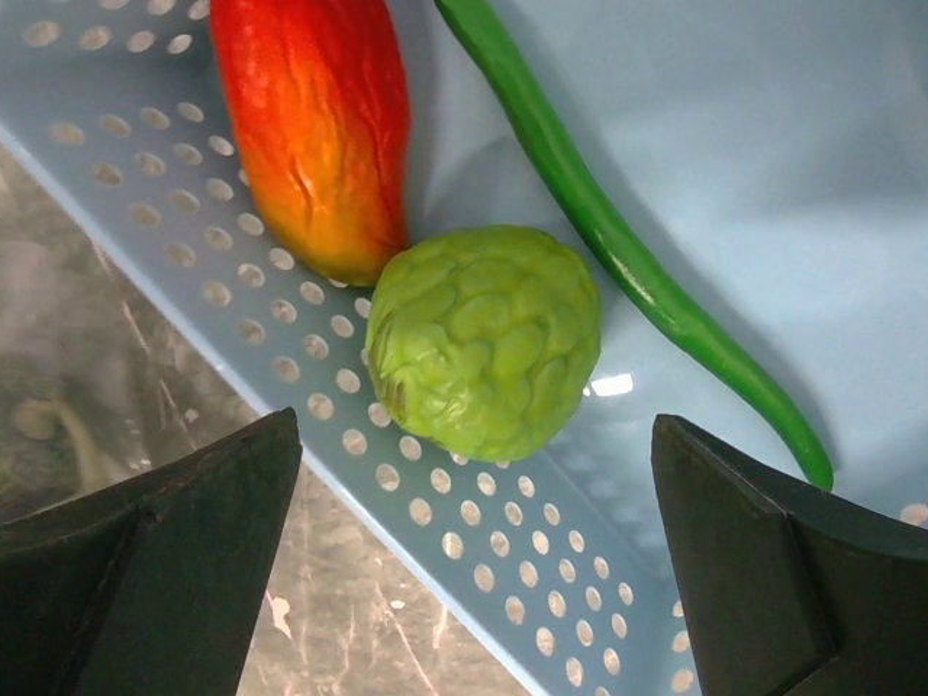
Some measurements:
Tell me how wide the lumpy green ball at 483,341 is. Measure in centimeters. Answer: 6.9 centimetres
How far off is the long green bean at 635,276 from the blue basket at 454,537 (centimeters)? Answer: 10.1 centimetres
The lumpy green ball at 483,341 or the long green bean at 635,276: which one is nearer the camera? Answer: the lumpy green ball
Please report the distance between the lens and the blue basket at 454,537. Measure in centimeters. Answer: 20.0 centimetres
